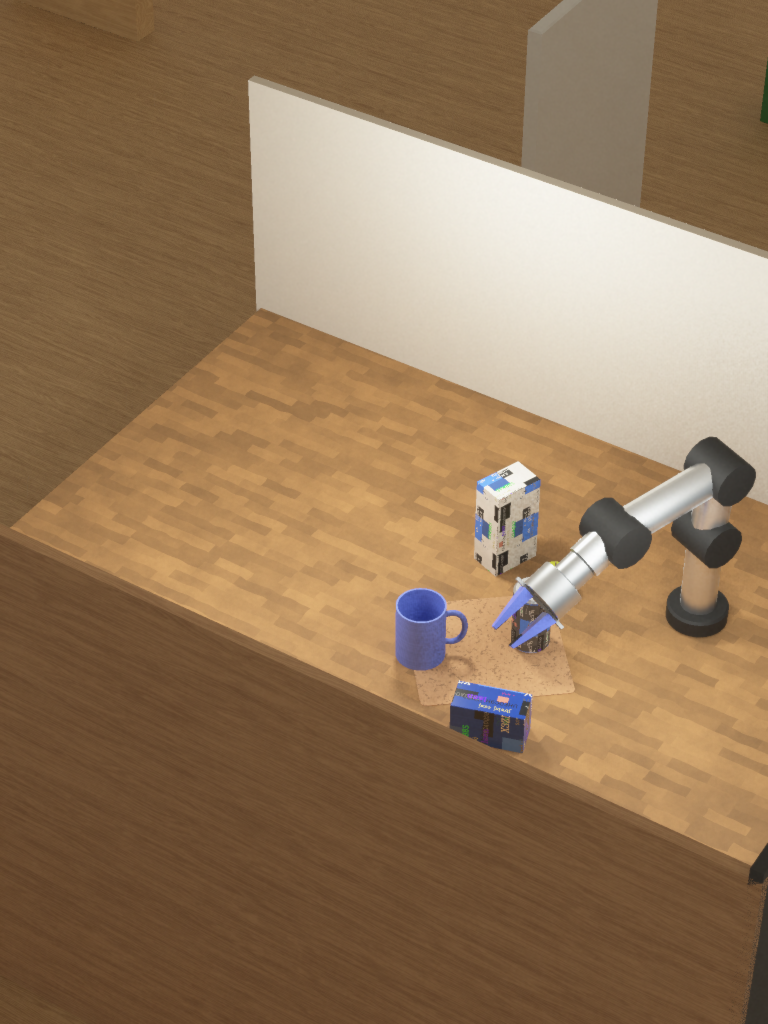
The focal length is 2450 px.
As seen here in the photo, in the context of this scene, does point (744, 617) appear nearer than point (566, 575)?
No

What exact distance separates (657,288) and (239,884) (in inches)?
50.37

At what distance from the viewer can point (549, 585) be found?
152.74 inches

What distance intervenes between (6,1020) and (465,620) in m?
1.14

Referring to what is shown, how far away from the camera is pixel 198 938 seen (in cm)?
402.0

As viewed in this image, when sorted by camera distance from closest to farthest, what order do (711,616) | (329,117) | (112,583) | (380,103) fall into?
(112,583) → (711,616) → (329,117) → (380,103)

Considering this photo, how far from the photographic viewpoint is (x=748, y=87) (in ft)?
22.43

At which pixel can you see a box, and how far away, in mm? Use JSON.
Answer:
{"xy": [506, 518], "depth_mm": 4204}

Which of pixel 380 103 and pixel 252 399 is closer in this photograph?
pixel 252 399

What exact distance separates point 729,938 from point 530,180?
1.56 metres

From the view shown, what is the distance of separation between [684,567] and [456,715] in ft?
1.60

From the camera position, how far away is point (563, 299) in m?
4.42

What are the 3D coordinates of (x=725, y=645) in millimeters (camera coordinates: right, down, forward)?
(579, 226, 4151)

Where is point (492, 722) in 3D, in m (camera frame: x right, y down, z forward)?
(0.174, 0.338, 3.930)

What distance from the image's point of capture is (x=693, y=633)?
415.6cm

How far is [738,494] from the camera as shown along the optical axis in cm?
398.6

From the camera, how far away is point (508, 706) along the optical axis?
392.8cm

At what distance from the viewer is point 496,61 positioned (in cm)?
693.6
